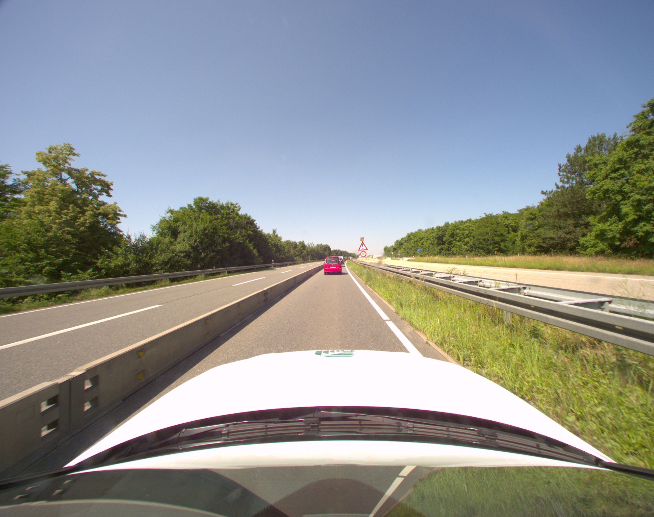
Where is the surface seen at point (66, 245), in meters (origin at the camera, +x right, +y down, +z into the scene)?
(-14.59, -0.62, 13.49)

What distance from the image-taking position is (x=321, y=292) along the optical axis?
1084 cm

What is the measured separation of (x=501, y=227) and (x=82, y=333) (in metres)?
64.7

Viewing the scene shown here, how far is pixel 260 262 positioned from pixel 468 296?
35.6 metres

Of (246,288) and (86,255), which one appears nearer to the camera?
(246,288)

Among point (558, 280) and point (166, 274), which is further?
point (166, 274)

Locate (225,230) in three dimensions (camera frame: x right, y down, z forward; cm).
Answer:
(-1214, -298, 2812)

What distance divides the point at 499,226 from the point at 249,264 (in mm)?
53009

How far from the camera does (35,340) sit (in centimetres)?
484

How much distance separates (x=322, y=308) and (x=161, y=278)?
12157 mm

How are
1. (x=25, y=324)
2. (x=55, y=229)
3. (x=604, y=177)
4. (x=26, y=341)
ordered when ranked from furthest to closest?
(x=604, y=177)
(x=55, y=229)
(x=25, y=324)
(x=26, y=341)

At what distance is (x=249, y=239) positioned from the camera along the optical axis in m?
40.6

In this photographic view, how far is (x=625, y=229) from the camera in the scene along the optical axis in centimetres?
1705

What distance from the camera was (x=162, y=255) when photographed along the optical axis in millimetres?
17330

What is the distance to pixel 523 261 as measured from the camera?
2030cm

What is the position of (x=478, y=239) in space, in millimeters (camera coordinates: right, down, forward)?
(33652, -3998, 56089)

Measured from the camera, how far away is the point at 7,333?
532 cm

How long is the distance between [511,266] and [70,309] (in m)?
26.8

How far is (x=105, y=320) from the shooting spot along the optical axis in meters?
6.27

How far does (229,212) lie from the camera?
31790mm

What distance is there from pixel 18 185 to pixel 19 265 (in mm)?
10068

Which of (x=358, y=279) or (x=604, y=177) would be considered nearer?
(x=358, y=279)

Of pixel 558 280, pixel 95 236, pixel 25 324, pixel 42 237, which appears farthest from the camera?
pixel 95 236
